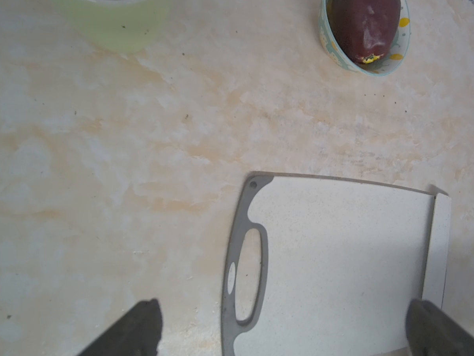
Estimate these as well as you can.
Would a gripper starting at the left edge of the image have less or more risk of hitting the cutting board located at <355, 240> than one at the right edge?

less

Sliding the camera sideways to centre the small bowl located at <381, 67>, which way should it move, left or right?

right

